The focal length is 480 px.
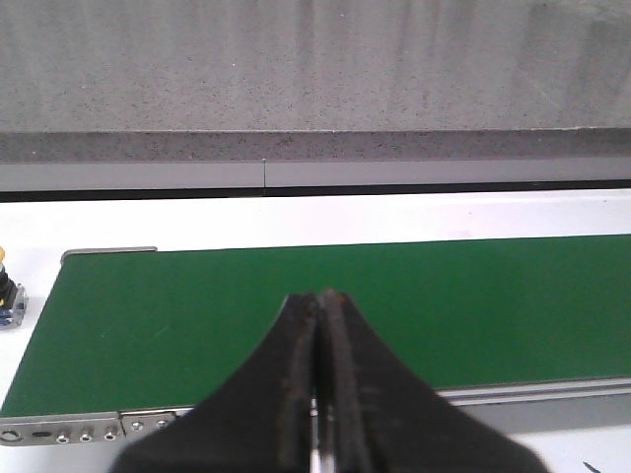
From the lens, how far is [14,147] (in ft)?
1.724

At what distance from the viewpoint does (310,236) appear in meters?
0.549

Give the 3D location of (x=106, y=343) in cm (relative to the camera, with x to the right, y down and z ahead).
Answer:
(-15.0, 9.2, 34.9)

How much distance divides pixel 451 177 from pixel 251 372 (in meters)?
0.575

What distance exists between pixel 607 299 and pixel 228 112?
1.395ft

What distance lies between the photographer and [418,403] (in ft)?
0.231

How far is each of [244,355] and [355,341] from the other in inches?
10.69

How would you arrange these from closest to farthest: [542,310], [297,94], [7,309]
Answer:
1. [542,310]
2. [7,309]
3. [297,94]

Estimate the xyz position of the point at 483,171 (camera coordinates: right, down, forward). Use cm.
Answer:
(21.3, -5.5, 61.7)

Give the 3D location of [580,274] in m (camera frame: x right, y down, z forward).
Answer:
(0.229, 0.052, 0.423)

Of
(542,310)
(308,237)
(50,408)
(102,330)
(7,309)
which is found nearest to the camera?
(50,408)

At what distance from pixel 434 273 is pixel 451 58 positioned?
444 millimetres

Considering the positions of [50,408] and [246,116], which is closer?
[50,408]

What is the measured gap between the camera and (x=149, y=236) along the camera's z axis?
53.7cm

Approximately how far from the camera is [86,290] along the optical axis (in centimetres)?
38.8

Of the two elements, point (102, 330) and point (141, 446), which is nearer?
point (141, 446)

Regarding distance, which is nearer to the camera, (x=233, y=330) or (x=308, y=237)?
(x=233, y=330)

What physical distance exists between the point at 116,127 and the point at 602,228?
22.60 inches

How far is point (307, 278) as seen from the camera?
0.408 meters

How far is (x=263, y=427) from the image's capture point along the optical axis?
6.3 centimetres

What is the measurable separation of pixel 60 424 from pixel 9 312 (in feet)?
0.552

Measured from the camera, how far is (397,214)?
0.588 meters

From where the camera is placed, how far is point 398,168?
60.0cm
